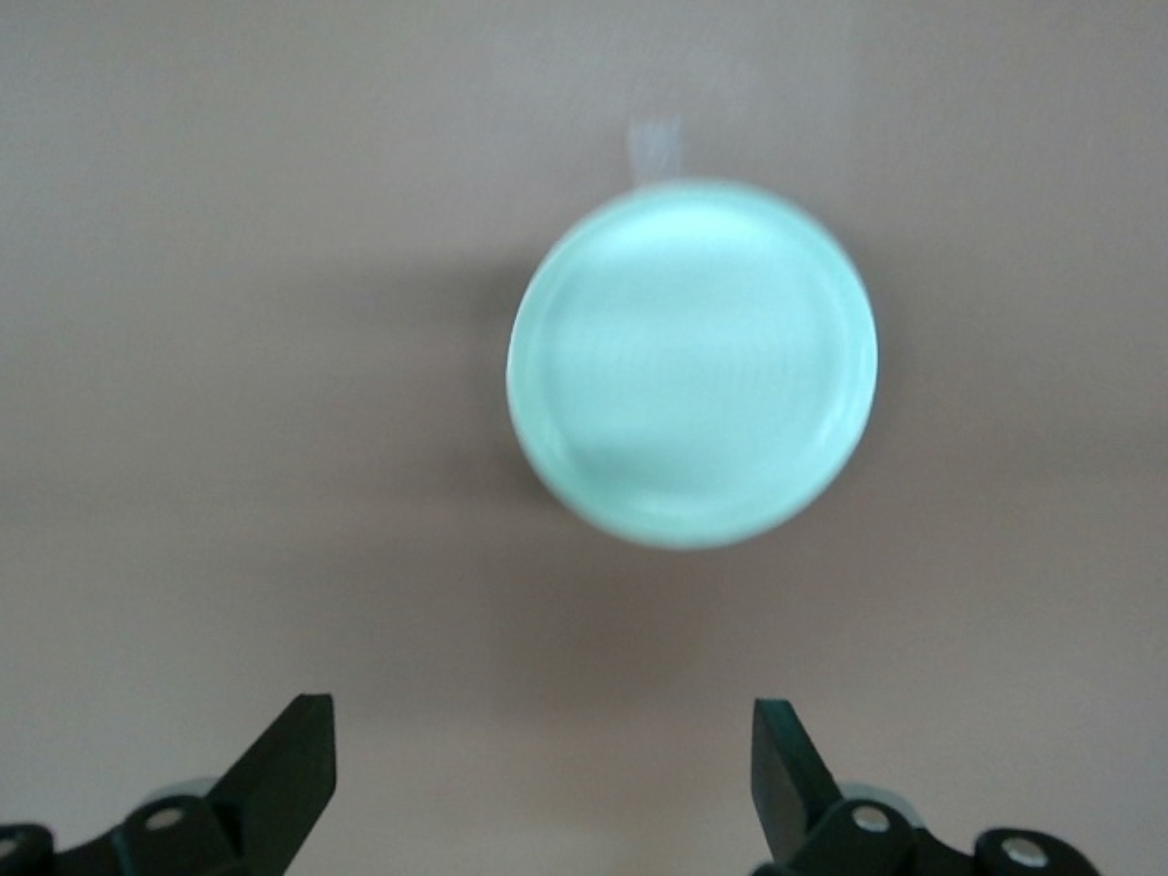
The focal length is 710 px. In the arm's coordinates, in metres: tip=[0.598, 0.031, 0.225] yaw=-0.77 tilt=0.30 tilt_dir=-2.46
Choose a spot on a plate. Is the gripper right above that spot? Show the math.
Plate: pixel (690, 356)
Going straight down, the gripper lands at: (584, 400)
Error right in the picture ≈ 0.056 m
Error up in the picture ≈ 0.023 m
Picture right, in the arm's axes = (cos(yaw), sin(yaw)) = (cos(-0.77), sin(-0.77)) = (0.718, -0.696)
Picture up, in the arm's axes = (-sin(yaw), cos(yaw)) = (0.696, 0.718)
Move = error right · picture right + error up · picture up = 0.056 · (0.718, -0.696) + 0.023 · (0.696, 0.718) = (0.056, -0.022) m
Goal = tip + move = (0.598, 0.031) + (0.056, -0.022) = (0.654, 0.009) m
Distance to move = √(0.056² + (-0.022)²) = 0.060 m
Lined up (within 0.02 m)? 0.060 ≥ 0.02, so no
